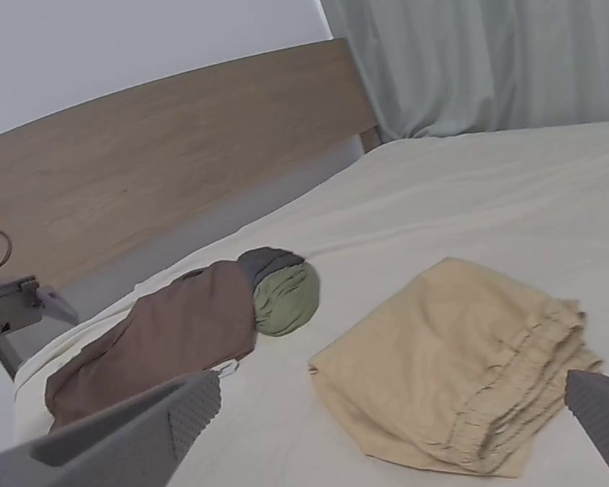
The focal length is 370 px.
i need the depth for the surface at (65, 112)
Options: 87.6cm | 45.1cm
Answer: 87.6cm
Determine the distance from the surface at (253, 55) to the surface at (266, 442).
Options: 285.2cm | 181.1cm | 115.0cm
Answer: 115.0cm
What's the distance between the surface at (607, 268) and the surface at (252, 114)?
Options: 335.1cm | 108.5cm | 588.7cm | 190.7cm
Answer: 108.5cm
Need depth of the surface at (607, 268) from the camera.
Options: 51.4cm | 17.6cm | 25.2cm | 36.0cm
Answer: 36.0cm
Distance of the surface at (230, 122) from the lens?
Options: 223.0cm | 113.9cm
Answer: 113.9cm
